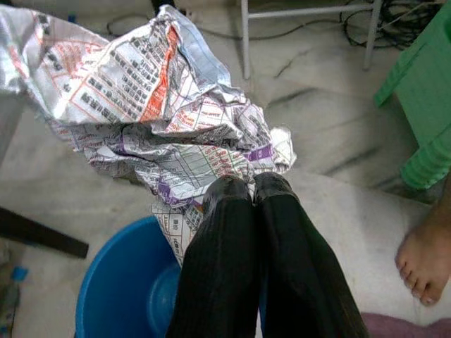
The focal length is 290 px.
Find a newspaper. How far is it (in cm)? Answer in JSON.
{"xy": [144, 101], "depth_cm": 9.8}
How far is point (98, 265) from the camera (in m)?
0.46
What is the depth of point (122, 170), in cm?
10.6
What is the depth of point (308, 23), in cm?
104.1
